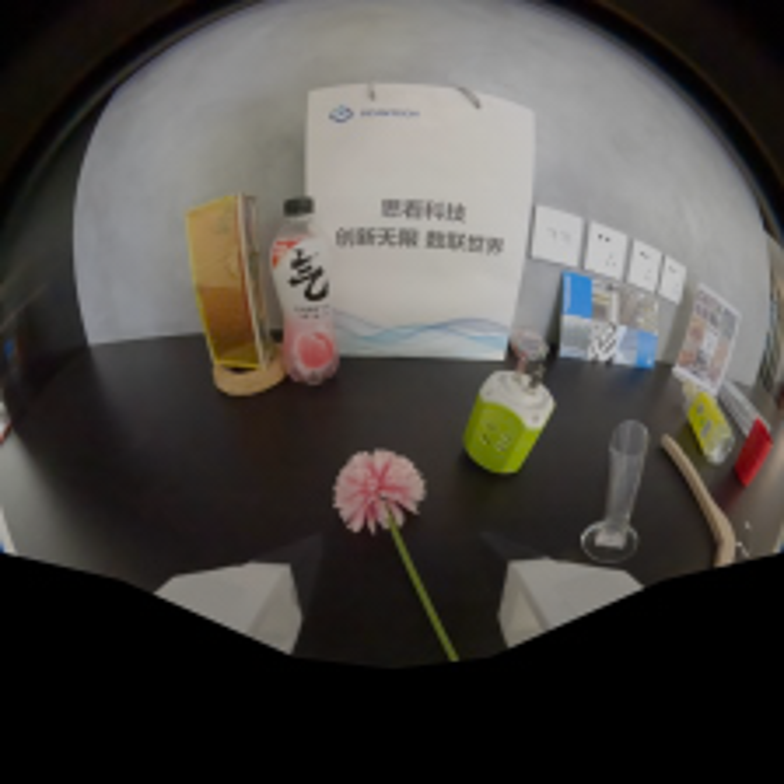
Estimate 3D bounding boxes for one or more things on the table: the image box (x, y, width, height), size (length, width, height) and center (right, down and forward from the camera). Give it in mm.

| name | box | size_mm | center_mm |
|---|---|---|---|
| pink flower | [336, 452, 88, 80] | [57, 39, 41] | [-10, 69, 202] |

